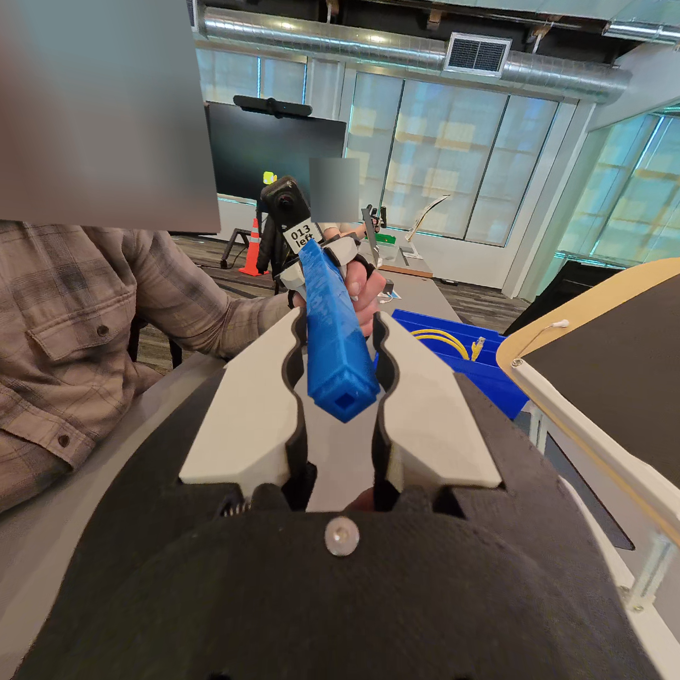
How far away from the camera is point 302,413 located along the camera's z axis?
0.079 metres

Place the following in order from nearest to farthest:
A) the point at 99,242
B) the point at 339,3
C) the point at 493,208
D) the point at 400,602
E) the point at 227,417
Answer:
the point at 400,602 < the point at 227,417 < the point at 99,242 < the point at 339,3 < the point at 493,208

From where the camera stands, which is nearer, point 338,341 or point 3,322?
point 338,341

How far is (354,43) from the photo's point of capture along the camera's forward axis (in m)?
3.470

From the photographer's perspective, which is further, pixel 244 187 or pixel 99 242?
pixel 244 187

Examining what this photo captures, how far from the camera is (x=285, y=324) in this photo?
11.7 centimetres

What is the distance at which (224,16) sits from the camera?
351.2cm

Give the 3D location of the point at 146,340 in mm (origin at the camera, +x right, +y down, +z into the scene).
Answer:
(-1346, 4, 1985)

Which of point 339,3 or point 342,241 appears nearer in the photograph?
point 342,241

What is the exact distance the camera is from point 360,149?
457.4cm

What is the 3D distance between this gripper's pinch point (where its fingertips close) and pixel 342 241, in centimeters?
11.8

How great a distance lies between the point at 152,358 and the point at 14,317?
1795 millimetres

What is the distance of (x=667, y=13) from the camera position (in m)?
2.286

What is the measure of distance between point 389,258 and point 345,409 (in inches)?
84.74

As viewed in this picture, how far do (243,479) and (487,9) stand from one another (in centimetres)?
483.6

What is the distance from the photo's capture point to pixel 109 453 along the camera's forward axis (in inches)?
13.85

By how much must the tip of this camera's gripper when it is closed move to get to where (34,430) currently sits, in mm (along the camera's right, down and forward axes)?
(-295, 102, 122)

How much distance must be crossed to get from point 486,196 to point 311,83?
10.205 feet

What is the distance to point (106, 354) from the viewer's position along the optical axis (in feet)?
1.188

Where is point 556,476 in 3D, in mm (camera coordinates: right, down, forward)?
(48, 30, 63)

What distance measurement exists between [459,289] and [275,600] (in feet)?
17.208

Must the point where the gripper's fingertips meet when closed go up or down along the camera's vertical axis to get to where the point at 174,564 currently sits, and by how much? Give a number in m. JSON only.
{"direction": "down", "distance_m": 0.051}

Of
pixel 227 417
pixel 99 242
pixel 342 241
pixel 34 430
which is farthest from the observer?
pixel 99 242

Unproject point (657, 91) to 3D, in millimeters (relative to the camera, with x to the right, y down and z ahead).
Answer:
(3294, -2584, 2963)

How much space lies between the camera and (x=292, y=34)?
3500 millimetres

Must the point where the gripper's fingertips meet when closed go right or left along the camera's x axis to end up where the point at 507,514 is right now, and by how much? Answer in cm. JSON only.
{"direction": "right", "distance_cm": 3.3}

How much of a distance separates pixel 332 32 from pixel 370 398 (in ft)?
16.462
